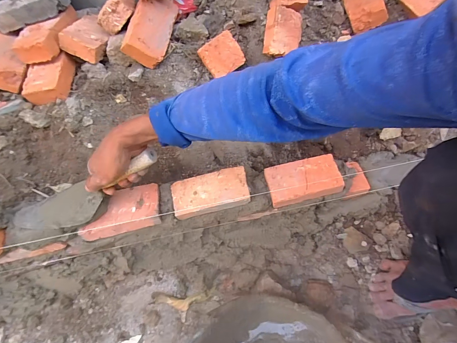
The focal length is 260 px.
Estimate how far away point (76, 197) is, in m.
0.457
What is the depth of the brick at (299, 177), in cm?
59.4
